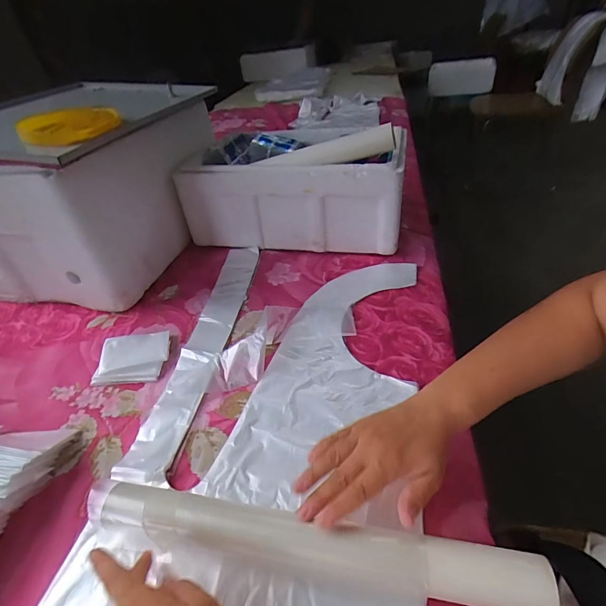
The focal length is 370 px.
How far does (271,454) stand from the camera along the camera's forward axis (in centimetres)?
38.3

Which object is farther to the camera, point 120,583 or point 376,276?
point 376,276

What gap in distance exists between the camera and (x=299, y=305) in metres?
0.57

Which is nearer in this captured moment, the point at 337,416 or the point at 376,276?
the point at 337,416

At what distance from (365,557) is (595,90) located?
8.889 feet

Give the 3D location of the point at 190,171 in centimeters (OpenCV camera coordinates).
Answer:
(-19.0, -22.2, 61.8)

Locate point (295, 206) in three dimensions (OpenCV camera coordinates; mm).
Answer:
(-13, -160, 605)

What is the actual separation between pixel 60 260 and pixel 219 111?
1401 mm

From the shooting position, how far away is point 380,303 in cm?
55.2

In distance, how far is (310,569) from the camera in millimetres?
288

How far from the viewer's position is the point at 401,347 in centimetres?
48.2

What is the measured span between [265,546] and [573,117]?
2.77m

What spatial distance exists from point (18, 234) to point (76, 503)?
0.37 metres

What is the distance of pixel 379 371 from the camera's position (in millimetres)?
456

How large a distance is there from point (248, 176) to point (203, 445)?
40.7 centimetres

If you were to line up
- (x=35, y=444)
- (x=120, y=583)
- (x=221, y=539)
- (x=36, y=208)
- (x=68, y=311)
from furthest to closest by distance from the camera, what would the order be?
1. (x=68, y=311)
2. (x=36, y=208)
3. (x=35, y=444)
4. (x=221, y=539)
5. (x=120, y=583)

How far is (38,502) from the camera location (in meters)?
0.37

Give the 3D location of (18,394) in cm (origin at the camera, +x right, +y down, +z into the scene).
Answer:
(-36.8, 11.8, 47.4)

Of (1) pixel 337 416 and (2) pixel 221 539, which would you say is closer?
(2) pixel 221 539

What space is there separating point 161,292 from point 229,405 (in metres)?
0.27

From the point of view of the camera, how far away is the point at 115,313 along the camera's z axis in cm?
57.8

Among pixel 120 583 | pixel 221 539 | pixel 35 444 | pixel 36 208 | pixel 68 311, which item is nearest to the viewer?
pixel 120 583

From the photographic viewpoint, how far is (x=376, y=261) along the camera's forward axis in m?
0.63
